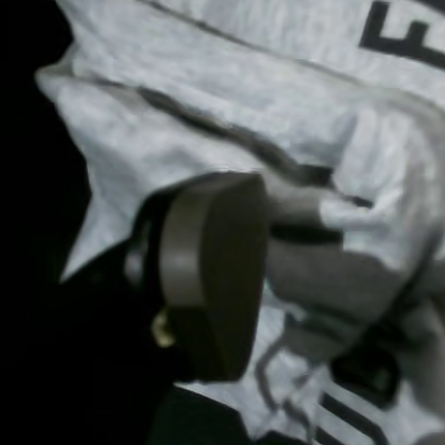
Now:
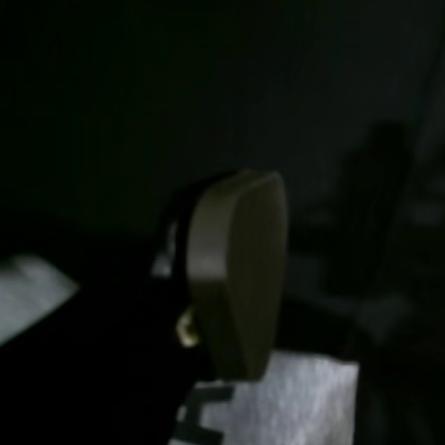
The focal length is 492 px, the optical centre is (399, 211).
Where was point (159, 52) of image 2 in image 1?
out of view
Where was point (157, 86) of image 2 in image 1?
out of view
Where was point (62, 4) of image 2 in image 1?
out of view
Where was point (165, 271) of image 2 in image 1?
on the gripper
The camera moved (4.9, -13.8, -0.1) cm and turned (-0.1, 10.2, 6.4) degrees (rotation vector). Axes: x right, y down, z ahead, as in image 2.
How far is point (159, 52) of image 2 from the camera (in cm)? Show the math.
In image 1: out of view, so can't triangulate
Depth ≈ 22.8 cm
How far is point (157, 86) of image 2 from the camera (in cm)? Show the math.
In image 1: out of view, so can't triangulate
Depth ≈ 22.7 cm
